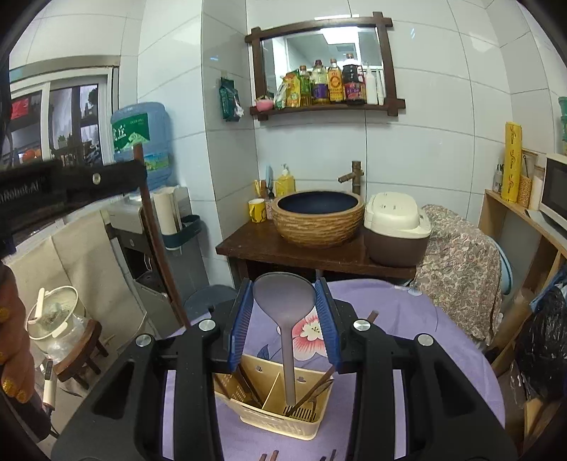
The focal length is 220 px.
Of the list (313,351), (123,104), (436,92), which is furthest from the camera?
(123,104)

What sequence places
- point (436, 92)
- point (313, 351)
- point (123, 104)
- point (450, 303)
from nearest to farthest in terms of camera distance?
point (313, 351) → point (450, 303) → point (436, 92) → point (123, 104)

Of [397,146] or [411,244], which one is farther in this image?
[397,146]

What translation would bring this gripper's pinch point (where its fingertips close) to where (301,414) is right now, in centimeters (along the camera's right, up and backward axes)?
(2.7, -26.2, -12.7)

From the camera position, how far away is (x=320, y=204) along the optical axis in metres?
1.022

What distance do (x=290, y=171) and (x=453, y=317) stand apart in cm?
104.3

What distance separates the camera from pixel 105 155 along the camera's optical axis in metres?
0.779

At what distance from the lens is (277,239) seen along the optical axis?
3.010 ft

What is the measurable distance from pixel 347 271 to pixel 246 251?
0.391 metres

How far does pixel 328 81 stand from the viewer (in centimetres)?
80.8

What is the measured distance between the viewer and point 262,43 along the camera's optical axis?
34.09 inches

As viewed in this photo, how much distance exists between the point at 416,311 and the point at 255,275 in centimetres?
72.1

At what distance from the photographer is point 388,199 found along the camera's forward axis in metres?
0.692

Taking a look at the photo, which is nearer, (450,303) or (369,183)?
(450,303)

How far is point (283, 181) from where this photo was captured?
43.12 inches

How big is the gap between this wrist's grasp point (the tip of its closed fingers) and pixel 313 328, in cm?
38.8

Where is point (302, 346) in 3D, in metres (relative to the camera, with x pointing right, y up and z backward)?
(0.039, -0.252, -0.416)

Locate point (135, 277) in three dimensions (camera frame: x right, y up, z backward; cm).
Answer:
(-77.4, -25.1, -92.7)

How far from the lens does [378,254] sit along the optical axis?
0.654 meters

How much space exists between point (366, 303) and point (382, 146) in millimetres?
761

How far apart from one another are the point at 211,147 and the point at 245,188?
0.321 metres

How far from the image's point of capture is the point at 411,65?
68.3 cm

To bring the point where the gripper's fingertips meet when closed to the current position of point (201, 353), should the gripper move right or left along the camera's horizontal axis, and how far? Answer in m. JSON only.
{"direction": "left", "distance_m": 0.030}

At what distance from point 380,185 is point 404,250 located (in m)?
0.509

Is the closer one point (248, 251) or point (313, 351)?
point (313, 351)

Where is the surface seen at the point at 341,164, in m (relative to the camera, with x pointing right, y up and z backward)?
(0.282, 0.321, -1.031)

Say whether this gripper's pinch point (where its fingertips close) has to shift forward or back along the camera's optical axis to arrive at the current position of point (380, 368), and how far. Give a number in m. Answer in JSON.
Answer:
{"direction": "back", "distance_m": 0.076}
